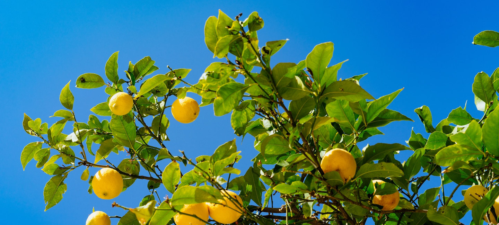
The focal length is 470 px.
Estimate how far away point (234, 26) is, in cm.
78.9
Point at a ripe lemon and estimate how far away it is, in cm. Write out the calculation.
Pixel: (339, 163)
Edges: (324, 156), (356, 170)
Apparent span = sqrt((356 - 324)**2 + (170 - 156)**2) = 35 px
Physical span ~ 6.4 cm
Depth = focal length * physical span / apparent span = 470 * 6.4 / 35 = 85.9 cm
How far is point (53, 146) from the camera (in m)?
1.168
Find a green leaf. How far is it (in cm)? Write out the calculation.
Pixel: (346, 91)
Edges: (324, 89), (374, 97)
Apparent span = sqrt((374 - 324)**2 + (97 - 89)**2) = 51 px
Physical span ~ 8.8 cm
Depth = focal length * physical span / apparent span = 470 * 8.8 / 51 = 81.1 cm
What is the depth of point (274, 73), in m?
0.814
